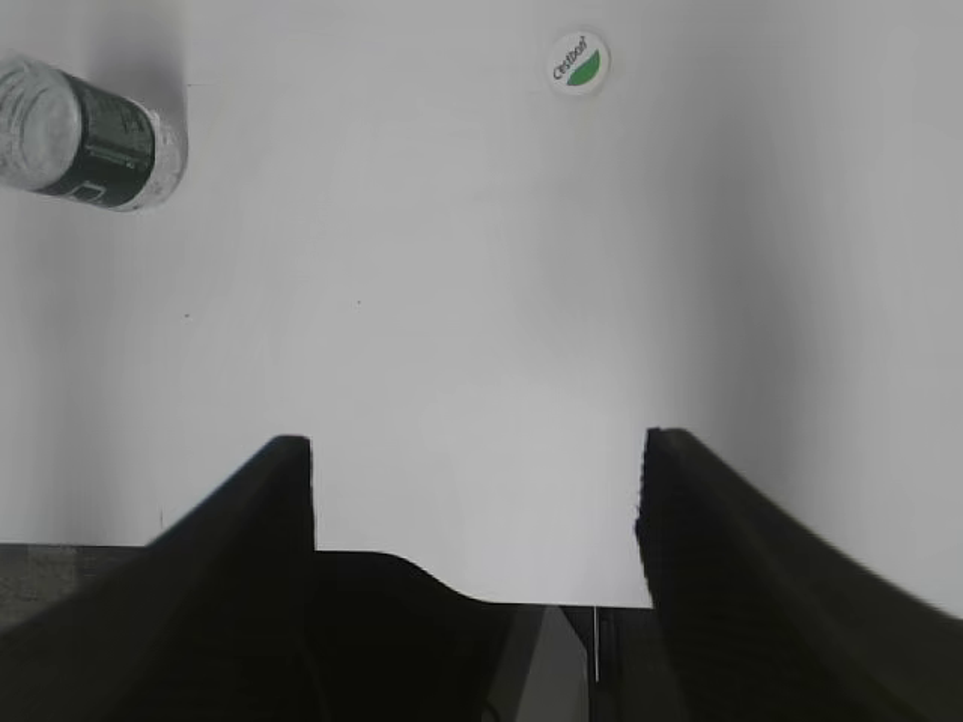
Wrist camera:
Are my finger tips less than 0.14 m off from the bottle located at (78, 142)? No
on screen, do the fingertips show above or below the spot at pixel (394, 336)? Below
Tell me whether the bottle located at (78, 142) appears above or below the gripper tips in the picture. Above
